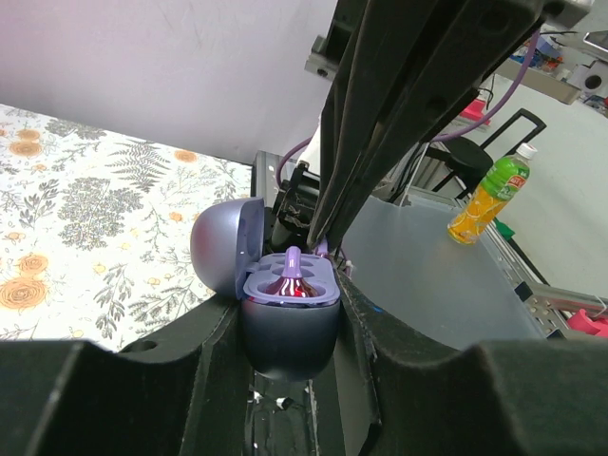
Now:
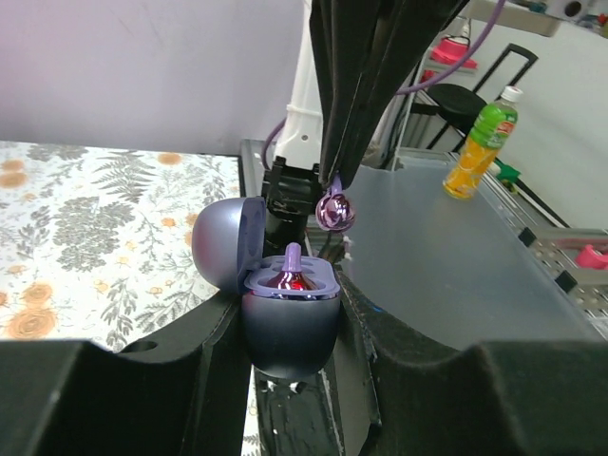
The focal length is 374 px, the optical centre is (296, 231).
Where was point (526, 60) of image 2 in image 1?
[535, 126]
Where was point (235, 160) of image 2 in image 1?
[249, 168]
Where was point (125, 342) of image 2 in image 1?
[115, 328]
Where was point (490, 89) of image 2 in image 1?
[497, 148]
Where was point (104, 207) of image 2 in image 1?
[113, 191]
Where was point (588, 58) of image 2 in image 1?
[591, 135]
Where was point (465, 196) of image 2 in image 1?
[467, 241]
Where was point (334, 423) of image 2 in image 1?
[317, 446]
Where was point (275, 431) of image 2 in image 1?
[255, 445]
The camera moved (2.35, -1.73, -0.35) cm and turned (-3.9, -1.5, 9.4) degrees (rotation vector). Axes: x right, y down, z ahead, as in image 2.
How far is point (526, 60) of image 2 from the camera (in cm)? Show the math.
In image 1: (535, 126)
Lens distortion: small
Without the rotation = (535, 126) rotated by (3.9, 1.5, -9.4) degrees = (532, 56)
Shift in x = 532 − 526 = 6 px, too small to triangulate
Estimated depth ≈ 169.7 cm
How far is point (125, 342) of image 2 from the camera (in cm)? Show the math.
In image 1: (115, 328)
Lens distortion: small
Without the rotation = (115, 328) rotated by (3.9, 1.5, -9.4) degrees = (146, 327)
Shift in x = 146 − 125 = 21 px
Pixels from centre = 146 − 296 = -150 px
Depth = (focal length × move right − pixels from centre × move ahead) ÷ shift = (374 × 2.35 − (-150) × (-0.35)) ÷ 21 = (878.9 − 52.5) ÷ 21 = 826.4 ÷ 21 = 39.4 cm
